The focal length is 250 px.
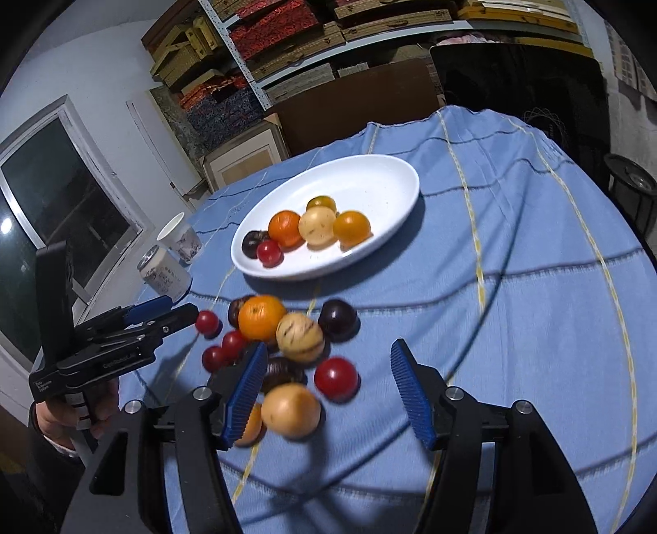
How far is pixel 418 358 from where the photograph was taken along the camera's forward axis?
159 mm

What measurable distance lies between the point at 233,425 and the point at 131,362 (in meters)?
0.121

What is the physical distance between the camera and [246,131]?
1223mm

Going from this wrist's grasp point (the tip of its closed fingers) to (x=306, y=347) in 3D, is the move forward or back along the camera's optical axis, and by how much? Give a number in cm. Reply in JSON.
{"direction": "forward", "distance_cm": 5.3}

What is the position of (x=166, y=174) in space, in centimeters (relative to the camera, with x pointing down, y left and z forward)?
(-66.4, 103.3, 124.7)

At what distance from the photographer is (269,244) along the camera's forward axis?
11.25 inches

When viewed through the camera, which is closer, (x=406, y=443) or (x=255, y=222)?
(x=406, y=443)

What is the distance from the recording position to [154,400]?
0.779ft

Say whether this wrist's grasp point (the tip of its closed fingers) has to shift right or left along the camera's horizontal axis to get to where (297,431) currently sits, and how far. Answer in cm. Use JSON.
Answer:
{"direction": "left", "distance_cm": 2.2}

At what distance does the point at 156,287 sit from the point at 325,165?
34.2 centimetres

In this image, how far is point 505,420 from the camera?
6.1 centimetres

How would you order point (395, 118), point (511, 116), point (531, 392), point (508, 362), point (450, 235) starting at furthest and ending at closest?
point (395, 118), point (511, 116), point (450, 235), point (508, 362), point (531, 392)

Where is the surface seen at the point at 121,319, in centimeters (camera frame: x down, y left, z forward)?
(4.0, 21.1, 18.8)

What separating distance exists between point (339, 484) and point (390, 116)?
1.325 metres

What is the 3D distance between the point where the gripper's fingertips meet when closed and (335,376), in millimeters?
40

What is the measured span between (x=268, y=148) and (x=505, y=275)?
4.538ft

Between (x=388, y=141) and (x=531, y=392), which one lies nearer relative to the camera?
(x=531, y=392)

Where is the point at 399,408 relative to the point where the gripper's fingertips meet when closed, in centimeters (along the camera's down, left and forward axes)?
(4.4, -4.2, 1.0)

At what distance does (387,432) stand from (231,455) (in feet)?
0.442

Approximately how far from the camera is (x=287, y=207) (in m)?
0.389

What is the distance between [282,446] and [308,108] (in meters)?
1.379

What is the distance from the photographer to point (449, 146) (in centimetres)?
35.2

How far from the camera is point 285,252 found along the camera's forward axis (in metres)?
0.309

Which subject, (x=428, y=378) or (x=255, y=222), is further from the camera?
(x=255, y=222)

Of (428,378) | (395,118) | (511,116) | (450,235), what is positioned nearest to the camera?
(428,378)

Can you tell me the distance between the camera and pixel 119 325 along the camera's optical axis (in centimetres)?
18.3

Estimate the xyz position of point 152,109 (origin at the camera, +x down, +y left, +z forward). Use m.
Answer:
(-1.088, 1.140, 1.028)
